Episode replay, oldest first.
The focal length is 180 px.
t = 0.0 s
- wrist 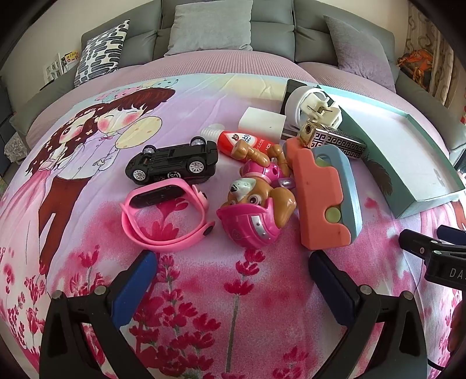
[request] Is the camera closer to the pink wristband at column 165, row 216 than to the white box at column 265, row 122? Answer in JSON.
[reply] {"result": true}
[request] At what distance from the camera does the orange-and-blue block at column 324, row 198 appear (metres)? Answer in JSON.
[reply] {"result_m": 0.100}
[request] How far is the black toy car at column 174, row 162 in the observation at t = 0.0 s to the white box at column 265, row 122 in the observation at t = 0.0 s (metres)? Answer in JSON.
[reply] {"result_m": 0.094}
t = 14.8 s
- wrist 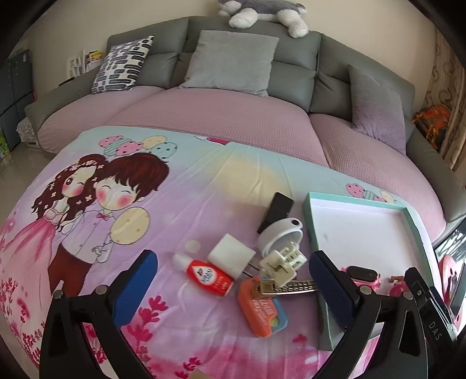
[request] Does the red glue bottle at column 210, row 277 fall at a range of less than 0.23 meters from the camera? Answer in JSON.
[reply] {"result": true}
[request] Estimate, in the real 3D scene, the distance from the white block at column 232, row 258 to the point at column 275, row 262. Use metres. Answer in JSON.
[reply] {"result_m": 0.050}
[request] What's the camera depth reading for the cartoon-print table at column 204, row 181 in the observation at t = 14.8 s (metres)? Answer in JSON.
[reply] {"result_m": 0.295}
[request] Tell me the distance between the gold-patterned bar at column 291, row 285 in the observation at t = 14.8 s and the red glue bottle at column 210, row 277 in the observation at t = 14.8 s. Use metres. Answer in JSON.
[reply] {"result_m": 0.087}
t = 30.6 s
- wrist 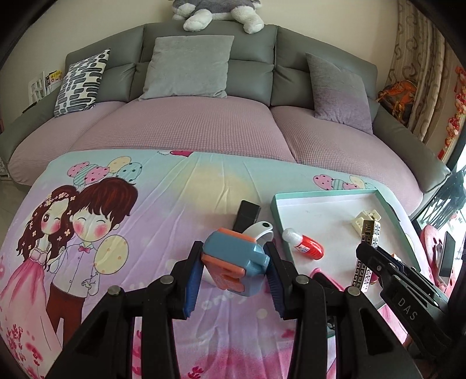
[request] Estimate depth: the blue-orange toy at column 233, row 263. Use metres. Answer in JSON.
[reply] {"result_m": 0.097}
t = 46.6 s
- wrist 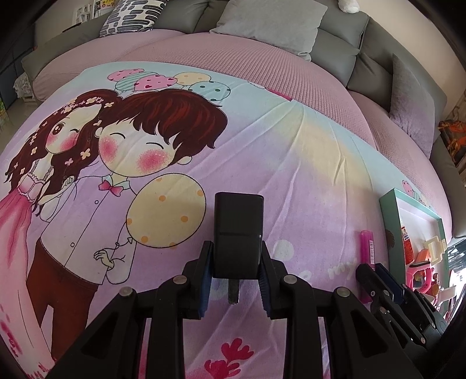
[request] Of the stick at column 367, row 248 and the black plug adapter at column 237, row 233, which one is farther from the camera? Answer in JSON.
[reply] {"result": "stick"}
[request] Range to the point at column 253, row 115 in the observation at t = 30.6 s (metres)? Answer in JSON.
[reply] {"result_m": 0.602}
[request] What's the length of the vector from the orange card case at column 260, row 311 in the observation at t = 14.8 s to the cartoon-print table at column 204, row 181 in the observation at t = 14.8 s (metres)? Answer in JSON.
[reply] {"result_m": 0.214}
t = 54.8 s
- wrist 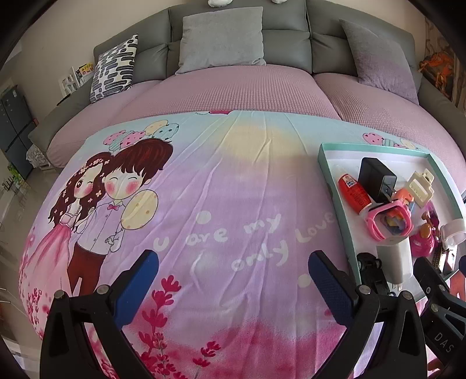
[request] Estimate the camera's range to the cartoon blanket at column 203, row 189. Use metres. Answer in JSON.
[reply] {"result_m": 0.231}
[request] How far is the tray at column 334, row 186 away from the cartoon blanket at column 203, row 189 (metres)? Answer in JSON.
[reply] {"result_m": 0.163}
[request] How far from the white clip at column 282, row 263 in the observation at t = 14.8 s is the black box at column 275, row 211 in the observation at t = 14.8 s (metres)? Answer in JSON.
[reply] {"result_m": 0.077}
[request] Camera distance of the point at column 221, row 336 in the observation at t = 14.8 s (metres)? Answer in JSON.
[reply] {"result_m": 0.151}
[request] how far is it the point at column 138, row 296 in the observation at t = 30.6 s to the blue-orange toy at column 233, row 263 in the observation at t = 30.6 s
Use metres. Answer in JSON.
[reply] {"result_m": 0.055}
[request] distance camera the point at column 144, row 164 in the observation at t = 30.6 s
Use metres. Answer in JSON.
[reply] {"result_m": 0.342}
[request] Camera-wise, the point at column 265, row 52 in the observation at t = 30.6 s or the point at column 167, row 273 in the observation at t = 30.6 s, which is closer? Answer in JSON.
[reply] {"result": "point at column 167, row 273 in the observation at t = 30.6 s"}
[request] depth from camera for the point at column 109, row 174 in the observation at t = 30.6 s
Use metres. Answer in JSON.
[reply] {"result_m": 0.311}
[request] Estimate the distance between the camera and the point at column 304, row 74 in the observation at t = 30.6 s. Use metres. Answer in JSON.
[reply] {"result_m": 0.731}
